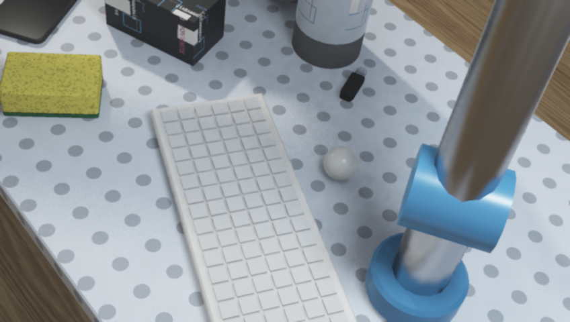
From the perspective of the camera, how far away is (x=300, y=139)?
0.863 meters

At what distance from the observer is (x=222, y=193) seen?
2.569 ft

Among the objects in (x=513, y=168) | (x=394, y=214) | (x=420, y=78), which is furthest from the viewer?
(x=420, y=78)

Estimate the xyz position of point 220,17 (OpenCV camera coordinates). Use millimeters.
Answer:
(-78, -174, 923)

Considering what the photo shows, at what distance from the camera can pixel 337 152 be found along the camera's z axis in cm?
80.8

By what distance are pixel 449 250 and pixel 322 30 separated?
1.159ft

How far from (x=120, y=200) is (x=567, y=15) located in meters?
0.473

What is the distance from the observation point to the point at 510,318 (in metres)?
0.742

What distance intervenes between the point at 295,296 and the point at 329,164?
0.161 meters

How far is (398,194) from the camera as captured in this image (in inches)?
32.55

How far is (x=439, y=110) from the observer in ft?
3.015

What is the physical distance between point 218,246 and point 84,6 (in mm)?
406

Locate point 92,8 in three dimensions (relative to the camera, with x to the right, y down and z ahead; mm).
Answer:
(-243, -193, 966)

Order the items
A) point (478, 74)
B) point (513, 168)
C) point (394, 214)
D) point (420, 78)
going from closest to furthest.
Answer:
1. point (478, 74)
2. point (394, 214)
3. point (513, 168)
4. point (420, 78)

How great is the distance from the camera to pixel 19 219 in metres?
0.778

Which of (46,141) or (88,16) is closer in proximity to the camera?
(46,141)

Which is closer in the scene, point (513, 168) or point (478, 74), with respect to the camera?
point (478, 74)

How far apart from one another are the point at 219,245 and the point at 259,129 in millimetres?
159

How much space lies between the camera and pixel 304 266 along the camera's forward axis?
0.734 m

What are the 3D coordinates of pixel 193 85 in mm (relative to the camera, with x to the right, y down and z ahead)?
(-108, -89, 898)

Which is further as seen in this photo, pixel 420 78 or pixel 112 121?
pixel 420 78

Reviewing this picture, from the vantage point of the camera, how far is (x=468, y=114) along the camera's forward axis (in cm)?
55.8

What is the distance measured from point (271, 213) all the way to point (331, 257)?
0.074 metres
